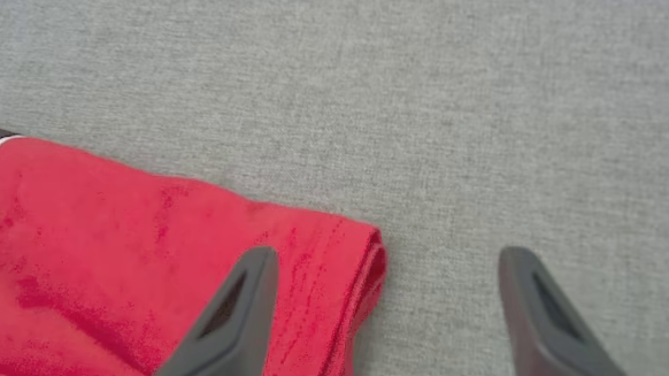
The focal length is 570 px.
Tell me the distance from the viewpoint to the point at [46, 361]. Approx. 18.3 cm.
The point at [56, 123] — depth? Approx. 23.4 cm.
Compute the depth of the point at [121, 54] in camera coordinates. Approx. 24.4 cm.
